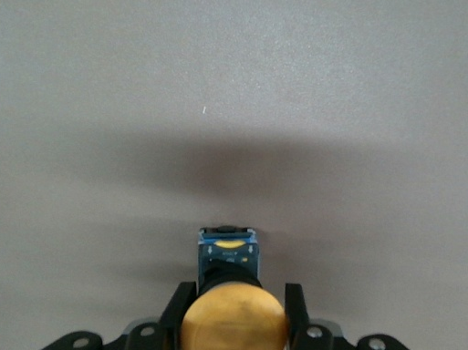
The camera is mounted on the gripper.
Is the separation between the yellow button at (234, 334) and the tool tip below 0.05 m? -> Yes
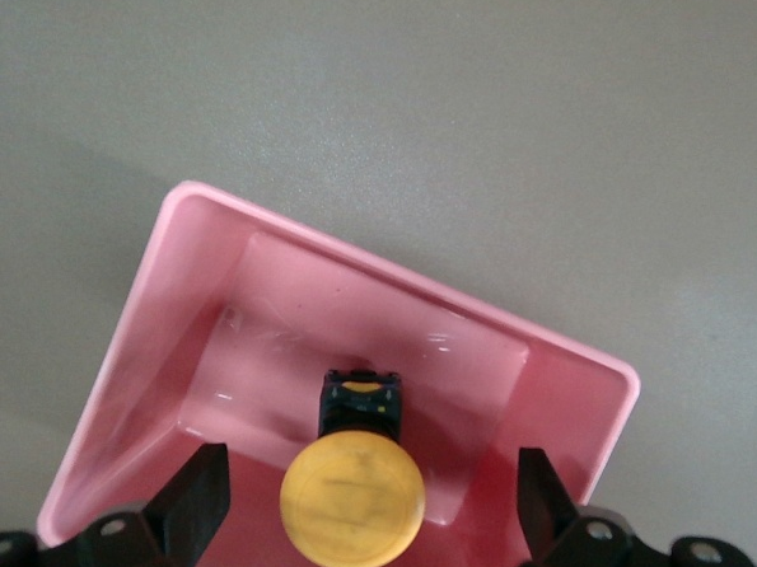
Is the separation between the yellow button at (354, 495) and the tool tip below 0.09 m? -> Yes
